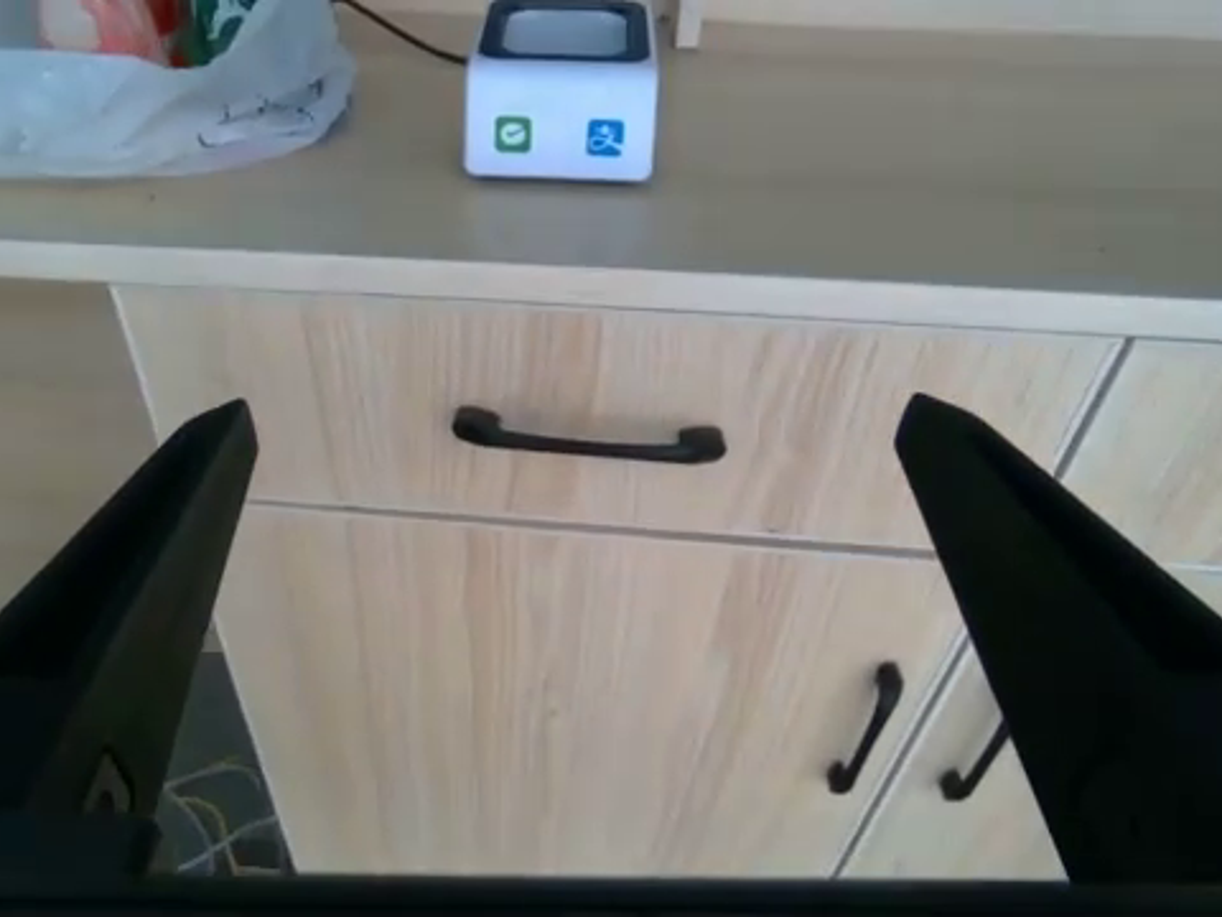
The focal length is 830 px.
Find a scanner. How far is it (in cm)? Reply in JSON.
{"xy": [563, 120], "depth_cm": 40.1}
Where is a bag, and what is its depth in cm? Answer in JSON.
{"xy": [92, 103], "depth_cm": 34.1}
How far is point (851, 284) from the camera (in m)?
0.35
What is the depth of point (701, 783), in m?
0.59
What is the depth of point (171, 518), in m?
0.09
